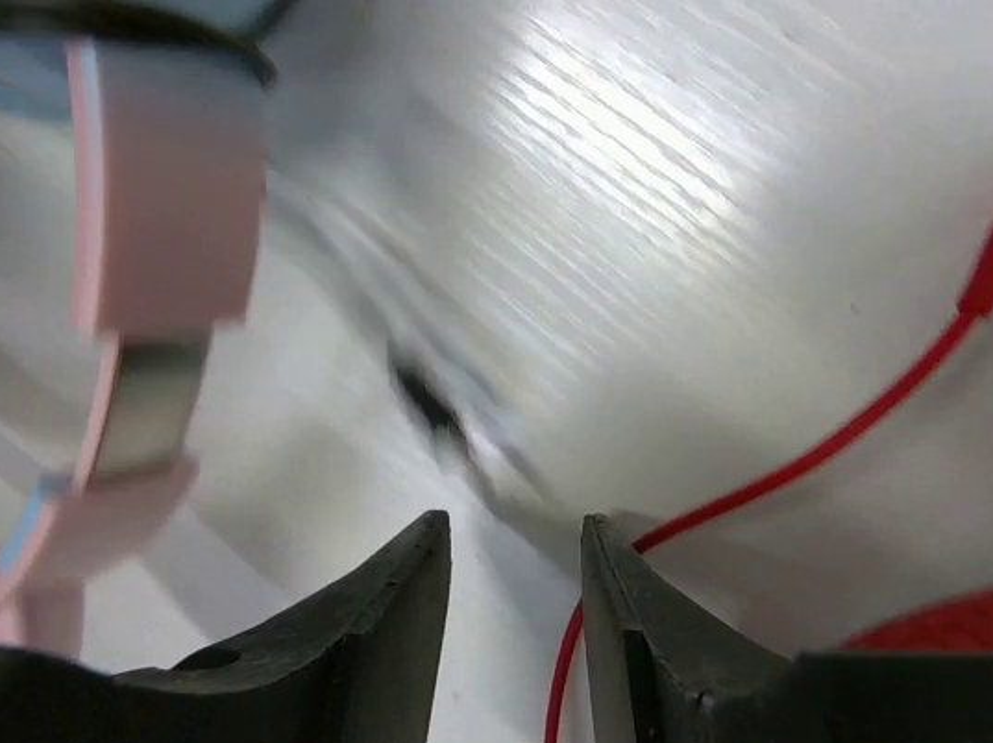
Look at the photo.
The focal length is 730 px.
In this image, the pink headband sits on the gripper's left.
The distance from the camera to the pink headband is 0.103 meters.
